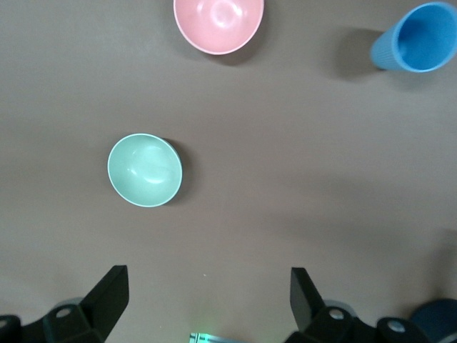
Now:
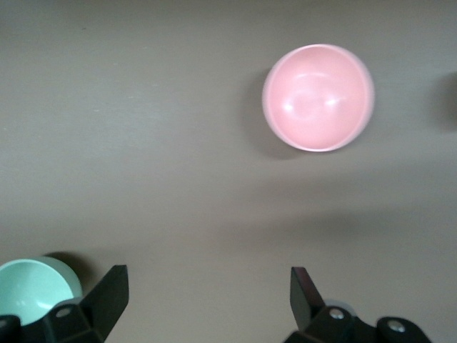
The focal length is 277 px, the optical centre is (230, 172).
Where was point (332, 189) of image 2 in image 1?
[222, 98]
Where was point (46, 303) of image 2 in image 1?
out of view
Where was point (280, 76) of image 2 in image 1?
out of view
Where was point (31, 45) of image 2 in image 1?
out of view
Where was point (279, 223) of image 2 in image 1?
[173, 113]
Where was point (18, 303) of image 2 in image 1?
out of view
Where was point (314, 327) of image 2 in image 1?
on the gripper
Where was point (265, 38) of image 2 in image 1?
out of view
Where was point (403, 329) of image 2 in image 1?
on the gripper
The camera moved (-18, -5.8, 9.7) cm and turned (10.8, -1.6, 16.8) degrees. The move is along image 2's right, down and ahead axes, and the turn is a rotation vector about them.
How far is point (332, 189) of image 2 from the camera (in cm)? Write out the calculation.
Same point in image 1: (222, 98)
Lens distortion: small
With the camera's turn undone = (222, 98) rotated by (-10.8, 1.6, -16.8) degrees = (217, 155)
Parallax in x = 217 - 332 = -115 px
Pixels from centre = 217 - 230 = -13 px
Depth = (focal length · move right - pixels from centre · move ahead) / parallax = (277 · (-18) - (-13) · 9.7) / (-115) = (-4986 - (-126.1)) / (-115) = -4859.9 / (-115) = 42.3 cm
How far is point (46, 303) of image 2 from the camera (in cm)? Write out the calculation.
Same point in image 1: out of view, so can't triangulate
Estimated depth ≈ 45.5 cm
